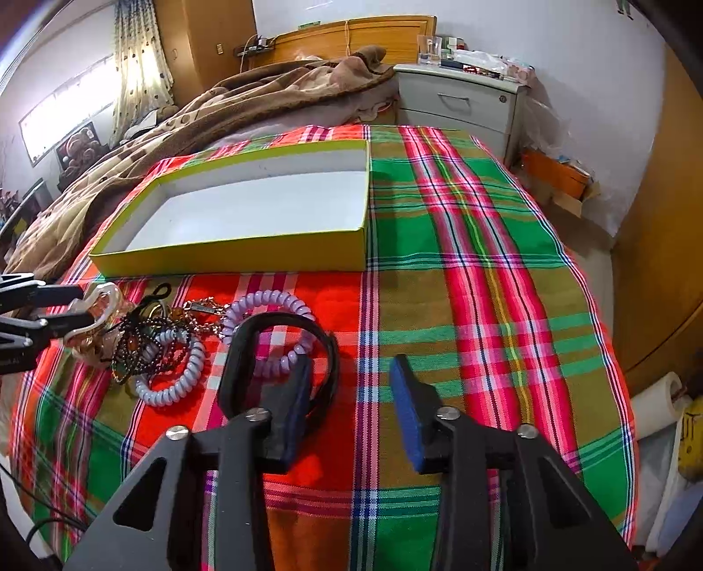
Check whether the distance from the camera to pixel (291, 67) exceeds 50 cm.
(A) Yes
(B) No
A
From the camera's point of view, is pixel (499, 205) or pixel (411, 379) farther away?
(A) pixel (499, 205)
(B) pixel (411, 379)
A
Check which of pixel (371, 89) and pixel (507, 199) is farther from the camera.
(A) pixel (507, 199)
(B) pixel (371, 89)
B
